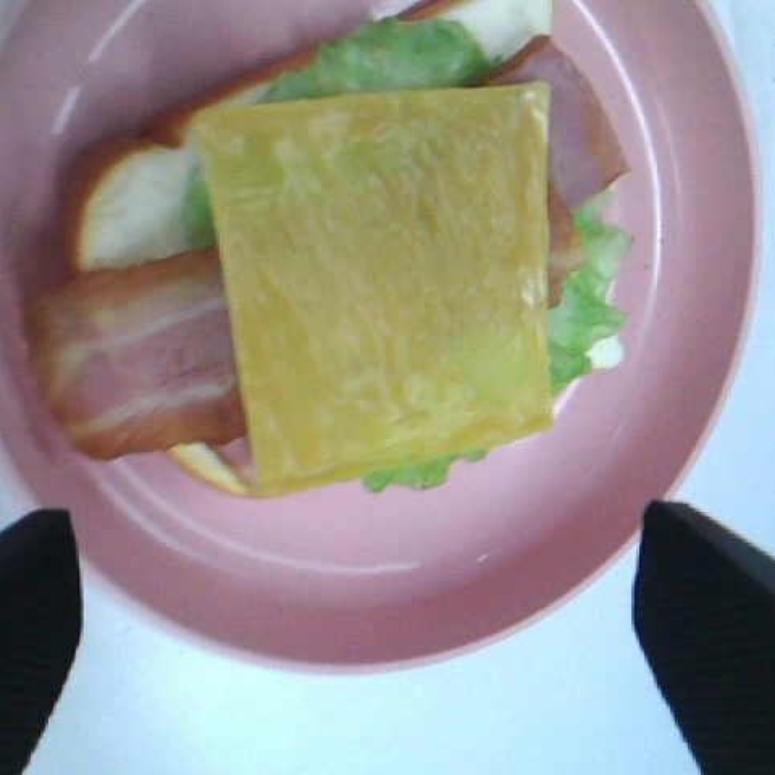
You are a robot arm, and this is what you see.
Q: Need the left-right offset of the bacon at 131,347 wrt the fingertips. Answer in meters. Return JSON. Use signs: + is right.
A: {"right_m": -0.048}
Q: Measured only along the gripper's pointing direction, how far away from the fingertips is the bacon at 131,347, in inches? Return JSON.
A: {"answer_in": 2.5}
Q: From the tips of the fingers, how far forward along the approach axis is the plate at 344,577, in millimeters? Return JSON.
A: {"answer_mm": 89}
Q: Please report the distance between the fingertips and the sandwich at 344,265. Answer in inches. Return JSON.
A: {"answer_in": 2.7}
